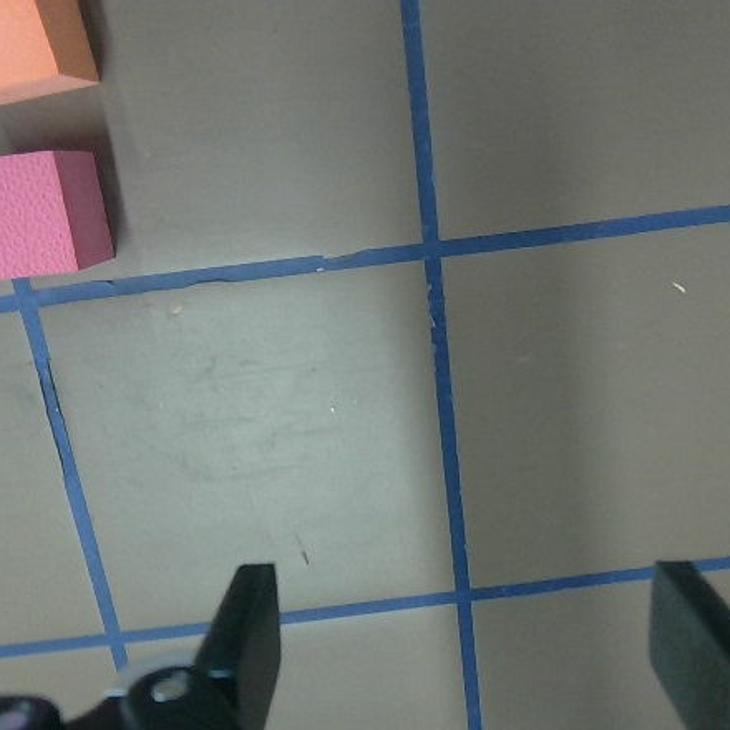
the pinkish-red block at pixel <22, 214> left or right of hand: left
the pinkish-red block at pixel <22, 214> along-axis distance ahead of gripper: 241mm
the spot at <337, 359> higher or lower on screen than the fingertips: higher
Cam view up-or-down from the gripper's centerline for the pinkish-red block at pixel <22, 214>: up
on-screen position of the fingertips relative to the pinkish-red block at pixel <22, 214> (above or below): below
